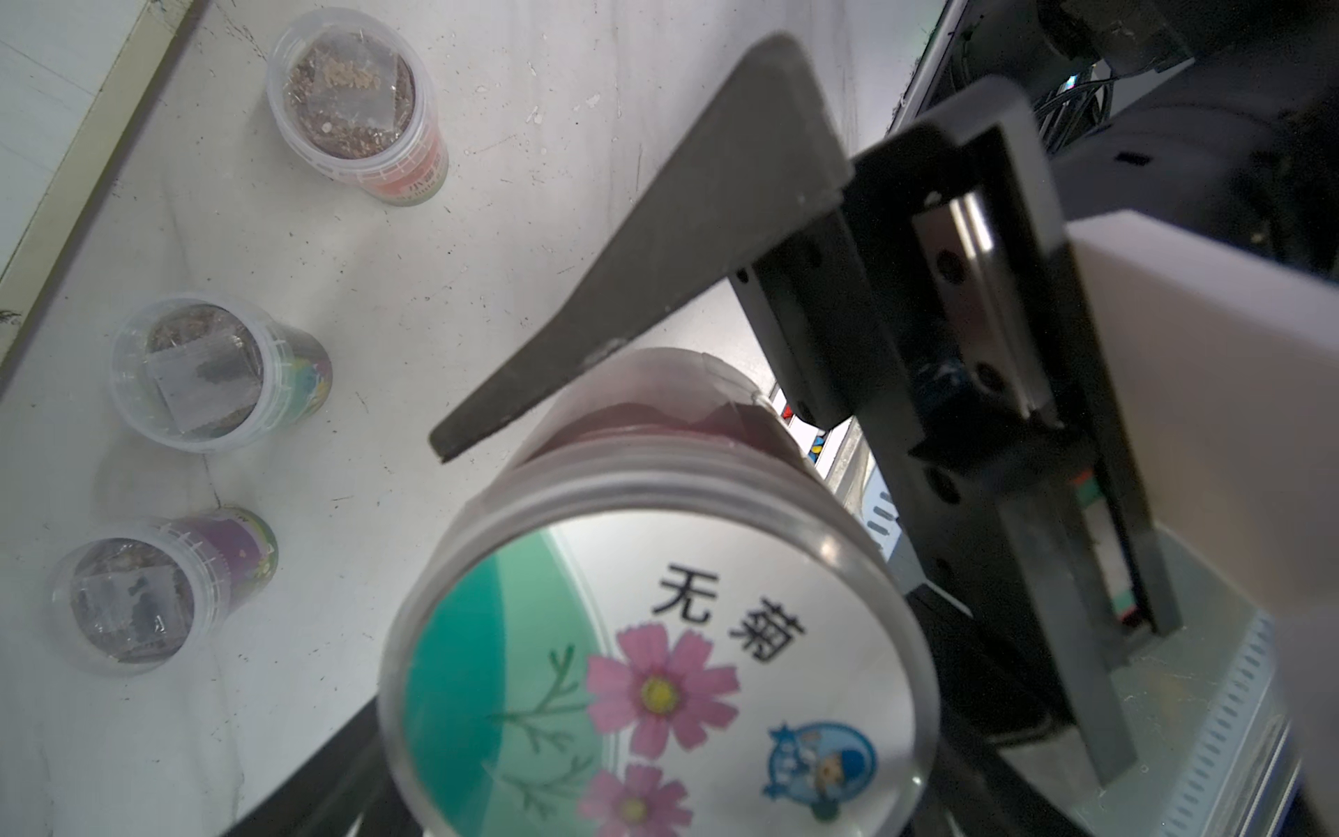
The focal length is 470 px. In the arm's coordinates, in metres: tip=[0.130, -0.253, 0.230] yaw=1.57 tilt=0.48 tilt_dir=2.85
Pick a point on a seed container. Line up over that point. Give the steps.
Seed container: at (655, 651)
Spot straight below the gripper: (659, 678)
Offset right in the image ≈ -0.005 m
Offset up in the image ≈ 0.020 m
Image right, in the arm's axes = (cos(yaw), sin(yaw)) = (cos(1.57), sin(1.57)) = (0.001, 1.000)
Image up, in the arm's axes = (-sin(yaw), cos(yaw)) = (-1.000, 0.001)
Move = offset right × image right + offset up × image up = -0.005 × (0.001, 1.000) + 0.020 × (-1.000, 0.001) = (-0.020, -0.005) m
Goal = tip + move = (0.130, -0.253) + (-0.020, -0.005) = (0.110, -0.258) m
Distance to move = √((-0.020)² + (-0.005)²) = 0.021 m
Already lined up (within 0.02 m)? 0.021 ≥ 0.02, so no
